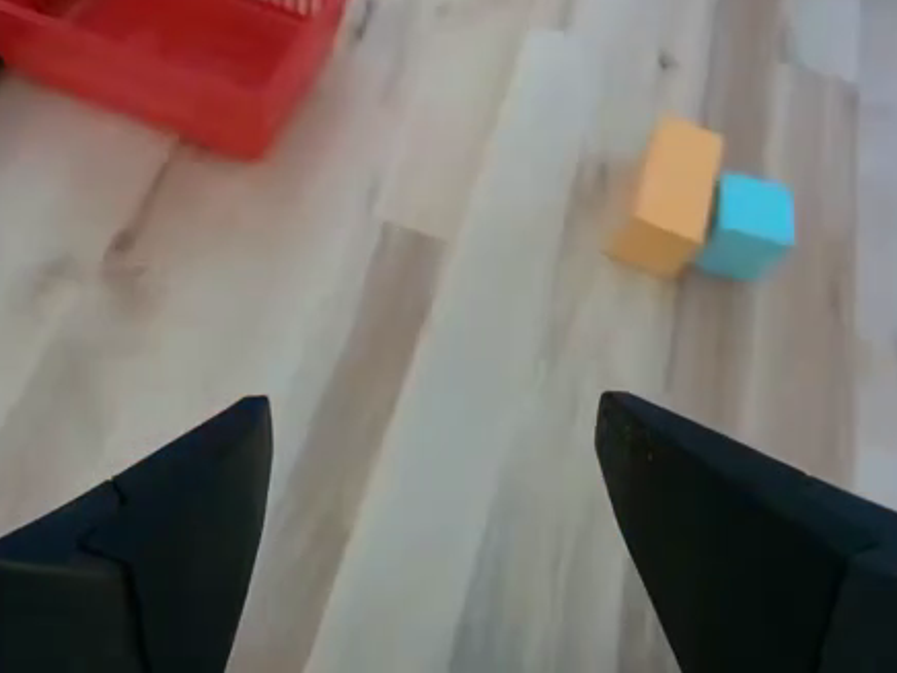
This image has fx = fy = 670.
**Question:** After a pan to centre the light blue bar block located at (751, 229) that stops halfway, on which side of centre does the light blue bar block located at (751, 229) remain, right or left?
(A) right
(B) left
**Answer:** (A) right

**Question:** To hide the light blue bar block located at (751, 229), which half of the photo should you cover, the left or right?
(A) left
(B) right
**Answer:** (B) right

